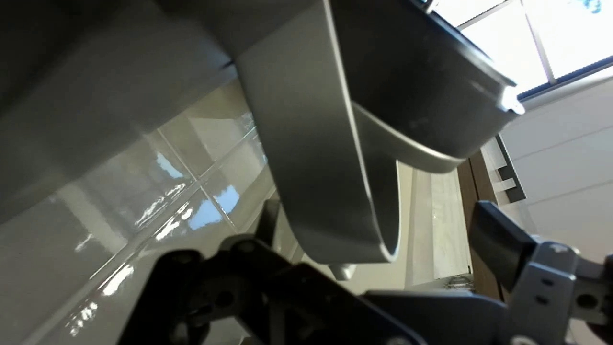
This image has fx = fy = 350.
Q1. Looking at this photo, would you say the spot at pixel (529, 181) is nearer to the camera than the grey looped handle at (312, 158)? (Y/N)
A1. N

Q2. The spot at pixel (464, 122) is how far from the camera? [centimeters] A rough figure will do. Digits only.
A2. 13

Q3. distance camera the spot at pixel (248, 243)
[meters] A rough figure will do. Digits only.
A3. 0.12

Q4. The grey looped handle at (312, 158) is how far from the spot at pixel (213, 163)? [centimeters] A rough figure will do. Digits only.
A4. 48

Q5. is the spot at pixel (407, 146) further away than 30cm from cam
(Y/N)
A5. N

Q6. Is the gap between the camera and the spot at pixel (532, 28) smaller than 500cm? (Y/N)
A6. Y

